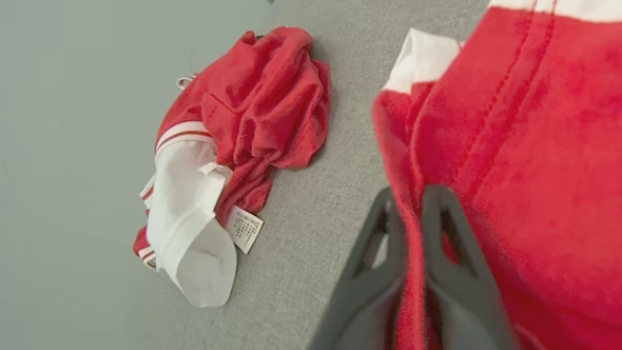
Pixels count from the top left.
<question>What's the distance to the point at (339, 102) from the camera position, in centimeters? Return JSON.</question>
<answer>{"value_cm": 32.5}</answer>
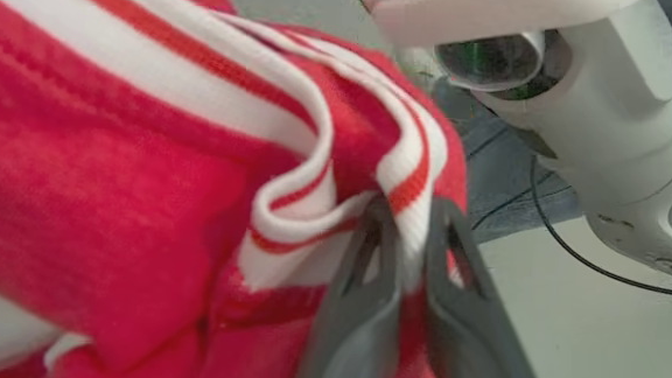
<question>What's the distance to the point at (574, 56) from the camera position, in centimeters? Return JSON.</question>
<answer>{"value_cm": 17.1}</answer>
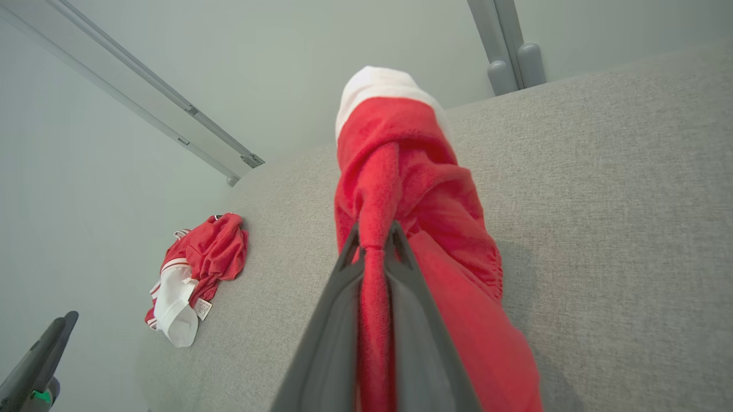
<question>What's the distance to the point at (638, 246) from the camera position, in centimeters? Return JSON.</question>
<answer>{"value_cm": 15.5}</answer>
